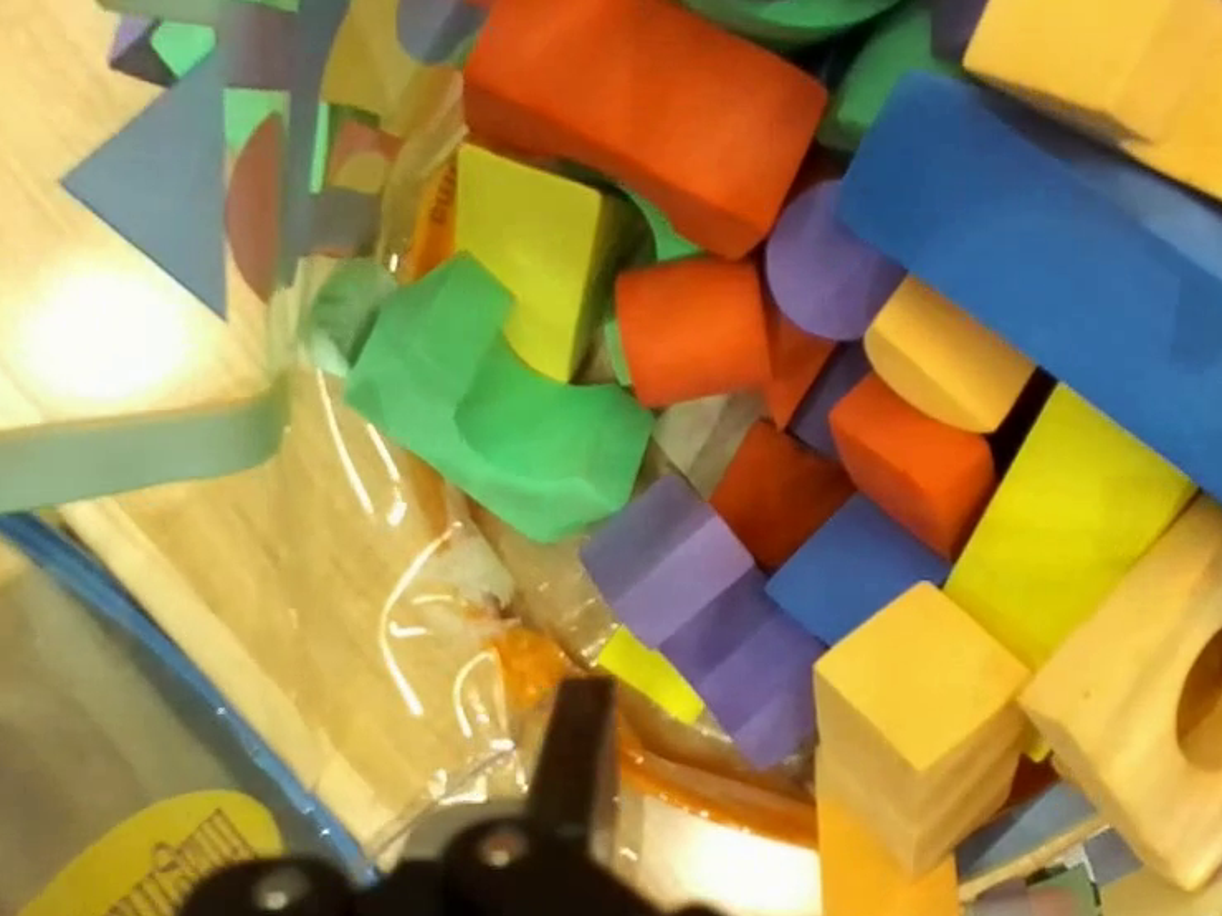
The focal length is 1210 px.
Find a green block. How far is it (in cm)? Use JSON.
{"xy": [533, 440], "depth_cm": 34.0}
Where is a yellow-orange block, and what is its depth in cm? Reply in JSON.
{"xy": [945, 361], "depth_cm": 26.8}
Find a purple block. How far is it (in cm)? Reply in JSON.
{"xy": [665, 556], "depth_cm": 31.3}
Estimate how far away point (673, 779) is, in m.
0.39
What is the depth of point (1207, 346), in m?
0.23
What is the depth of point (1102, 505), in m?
0.27
